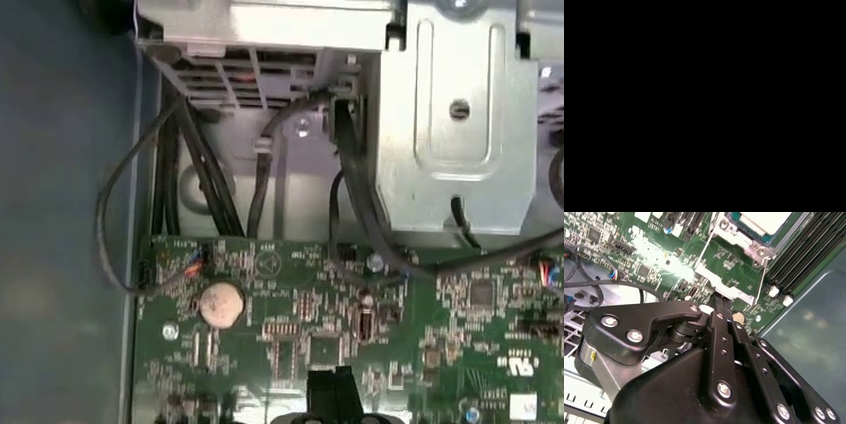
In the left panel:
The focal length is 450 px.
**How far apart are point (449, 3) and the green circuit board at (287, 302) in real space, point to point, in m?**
About 0.141 m.

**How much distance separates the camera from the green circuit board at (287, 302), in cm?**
Roughly 21.2 cm.

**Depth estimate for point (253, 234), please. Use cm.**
Approximately 22.1 cm.

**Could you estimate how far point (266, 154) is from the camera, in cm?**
Around 22.5 cm.

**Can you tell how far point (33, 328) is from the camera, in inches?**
The camera is 5.2 in from point (33, 328).

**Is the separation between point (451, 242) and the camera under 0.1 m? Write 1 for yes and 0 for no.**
0

